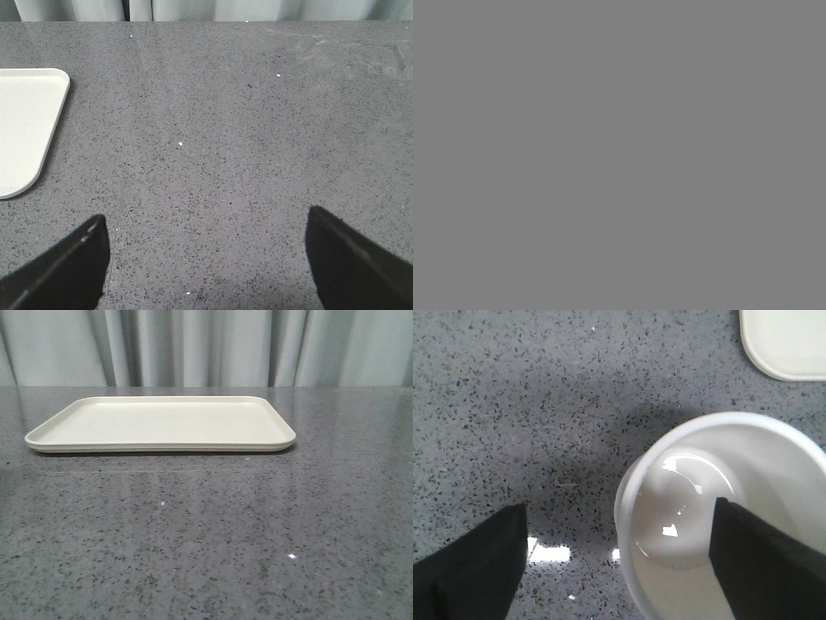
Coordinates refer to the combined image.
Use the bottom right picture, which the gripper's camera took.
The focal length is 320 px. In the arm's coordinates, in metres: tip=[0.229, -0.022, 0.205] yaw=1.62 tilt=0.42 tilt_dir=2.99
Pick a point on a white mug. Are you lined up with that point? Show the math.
White mug: pixel (684, 497)
Where the gripper would land: (618, 540)
Error right in the image ≈ 0.053 m
Error up in the image ≈ 0.009 m
Image right, in the arm's axes = (cos(yaw), sin(yaw)) = (cos(1.62), sin(1.62)) = (-0.049, 0.999)
Image up, in the arm's axes = (-sin(yaw), cos(yaw)) = (-0.999, -0.049)
Move = error right × image right + error up × image up = 0.053 × (-0.049, 0.999) + 0.009 × (-0.999, -0.049) = (-0.012, 0.053) m
Target = tip + move = (0.229, -0.022) + (-0.012, 0.053) = (0.217, 0.031) m
Length of the move = √((-0.012)² + 0.053²) = 0.054 m
Lined up (within 0.02 m)? 0.054 ≥ 0.02, so no
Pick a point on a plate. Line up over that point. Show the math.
Plate: pixel (787, 343)
Where the gripper would land: (618, 540)
Error right in the image ≈ 0.122 m
Error up in the image ≈ 0.116 m
Image right, in the arm's axes = (cos(yaw), sin(yaw)) = (cos(1.62), sin(1.62)) = (-0.049, 0.999)
Image up, in the arm's axes = (-sin(yaw), cos(yaw)) = (-0.999, -0.049)
Move = error right × image right + error up × image up = 0.122 × (-0.049, 0.999) + 0.116 × (-0.999, -0.049) = (-0.122, 0.116) m
Target = tip + move = (0.229, -0.022) + (-0.122, 0.116) = (0.107, 0.094) m
Length of the move = √((-0.122)² + 0.116²) = 0.168 m
Lined up already (within 0.02 m)? 0.168 ≥ 0.02, so no
